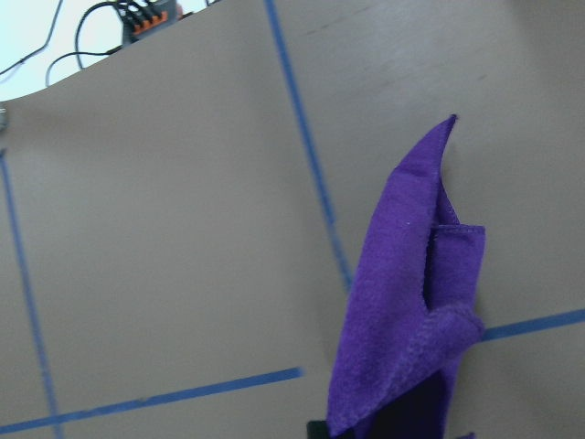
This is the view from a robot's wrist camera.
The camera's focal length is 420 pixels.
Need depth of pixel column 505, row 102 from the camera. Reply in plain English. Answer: Pixel column 505, row 102 has a depth from the camera of 14.3 inches.
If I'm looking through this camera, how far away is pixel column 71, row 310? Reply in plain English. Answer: From the viewpoint of this photo, pixel column 71, row 310 is 19.8 inches away.
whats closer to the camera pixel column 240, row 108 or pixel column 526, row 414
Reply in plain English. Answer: Between pixel column 240, row 108 and pixel column 526, row 414, the one that comes first in depth is pixel column 526, row 414.
